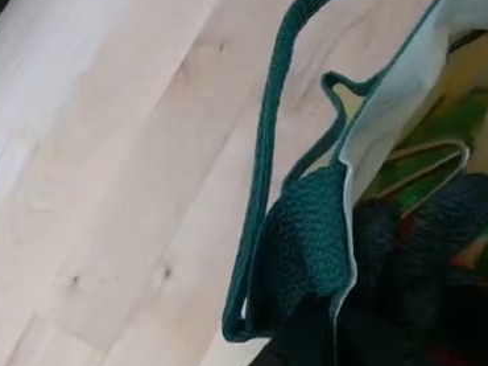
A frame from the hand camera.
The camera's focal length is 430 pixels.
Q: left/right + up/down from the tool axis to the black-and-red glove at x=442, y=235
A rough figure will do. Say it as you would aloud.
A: Right by three centimetres; up by two centimetres
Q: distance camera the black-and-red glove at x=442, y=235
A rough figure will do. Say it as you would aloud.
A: Eleven centimetres
